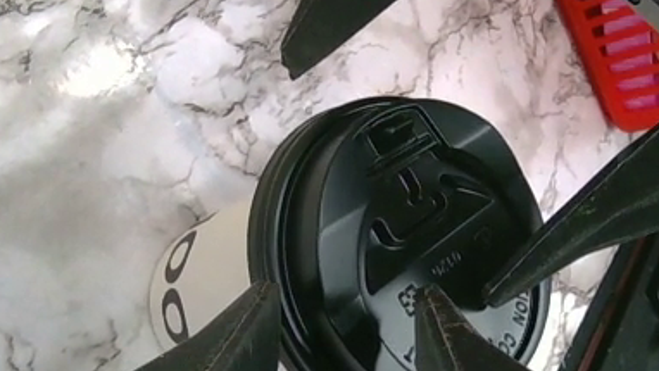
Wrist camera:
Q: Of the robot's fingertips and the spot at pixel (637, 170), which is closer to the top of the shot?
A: The spot at pixel (637, 170) is nearer the top of the shot than the robot's fingertips.
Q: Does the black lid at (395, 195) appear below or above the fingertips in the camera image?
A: The black lid at (395, 195) appears above the fingertips in the camera image.
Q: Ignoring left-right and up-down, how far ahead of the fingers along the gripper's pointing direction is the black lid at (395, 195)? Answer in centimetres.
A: Approx. 2.9 centimetres.
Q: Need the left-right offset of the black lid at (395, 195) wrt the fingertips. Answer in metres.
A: Estimate: 0.011 metres to the right.
